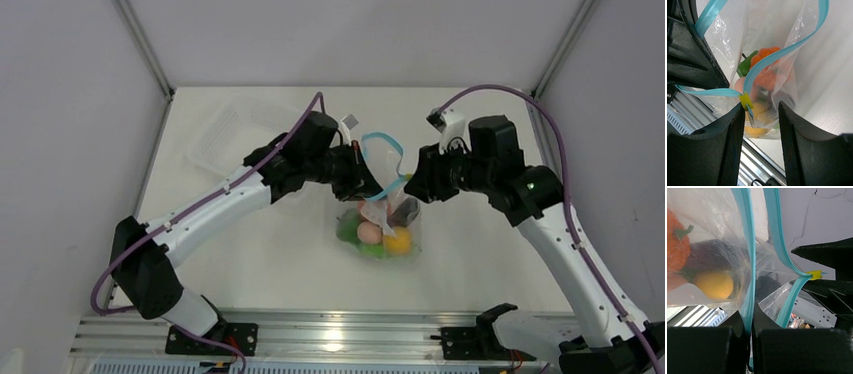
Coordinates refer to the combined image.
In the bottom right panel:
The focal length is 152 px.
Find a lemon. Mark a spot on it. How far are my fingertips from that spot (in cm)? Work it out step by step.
Where the fingertips would meet: at (749, 300), depth ≈ 14.9 cm
Lemon: at (713, 285), depth ≈ 17.7 cm
Forward = object depth - fingertip depth = 17.7 - 14.9 = 2.8 cm
Right of the fingertips ≈ -4.2 cm
Down from the fingertips ≈ -1.4 cm
Distance = √(forward² + right² + down²) = √(2.8² + (-4.2)² + (-1.4)²) = 5.2 cm
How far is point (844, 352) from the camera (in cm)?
3.1
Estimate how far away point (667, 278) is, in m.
0.183
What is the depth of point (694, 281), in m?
0.178
